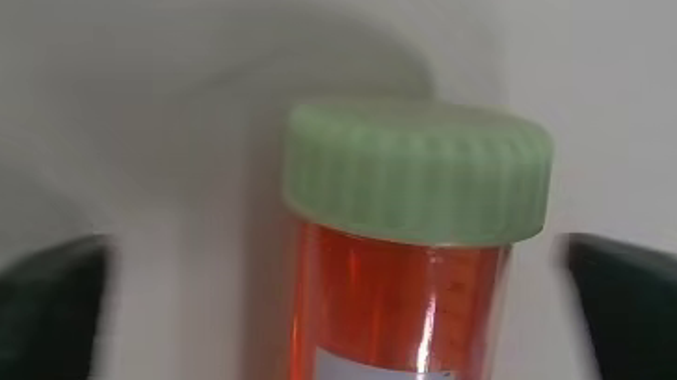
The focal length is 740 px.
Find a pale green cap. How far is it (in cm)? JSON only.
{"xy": [430, 174], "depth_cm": 8.5}
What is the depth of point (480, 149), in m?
0.09
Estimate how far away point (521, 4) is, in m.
0.11
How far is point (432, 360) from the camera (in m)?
0.09
